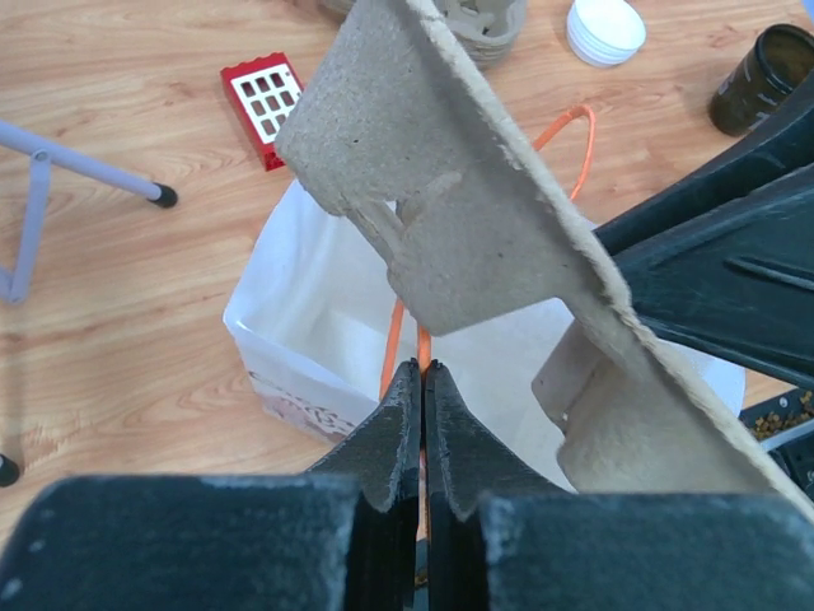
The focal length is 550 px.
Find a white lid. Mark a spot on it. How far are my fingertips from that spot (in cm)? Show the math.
Where the fingertips would meet: pixel (424, 375), depth: about 14.9 cm
White lid: pixel (608, 45), depth: about 61.4 cm
Forward = object depth - fingertip depth = 61.4 - 14.9 = 46.5 cm
Right of the fingertips: about 20.3 cm
Down from the fingertips: about -31.6 cm
Straight-line distance = sqrt(forward^2 + right^2 + down^2) = sqrt(46.5^2 + 20.3^2 + (-31.6)^2) = 59.8 cm
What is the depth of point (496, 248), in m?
0.12
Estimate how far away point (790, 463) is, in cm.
53.9
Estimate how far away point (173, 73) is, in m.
0.53
